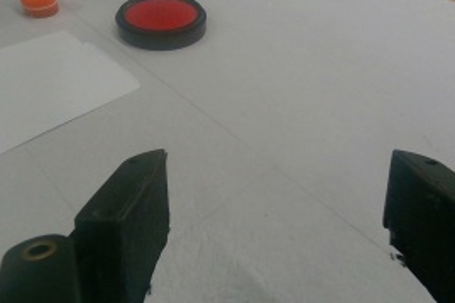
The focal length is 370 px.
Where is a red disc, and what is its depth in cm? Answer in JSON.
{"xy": [159, 14], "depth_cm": 28.2}
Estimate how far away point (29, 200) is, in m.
0.173
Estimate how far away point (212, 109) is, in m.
0.226
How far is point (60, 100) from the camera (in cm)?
22.3
